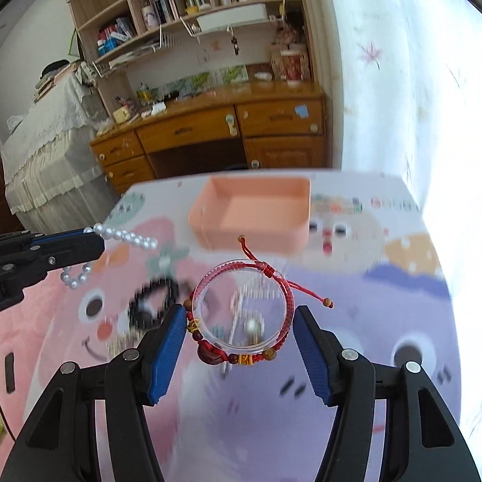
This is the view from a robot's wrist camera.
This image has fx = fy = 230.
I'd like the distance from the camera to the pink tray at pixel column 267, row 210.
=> 37.9 centimetres
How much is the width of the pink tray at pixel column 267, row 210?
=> 18.9 centimetres
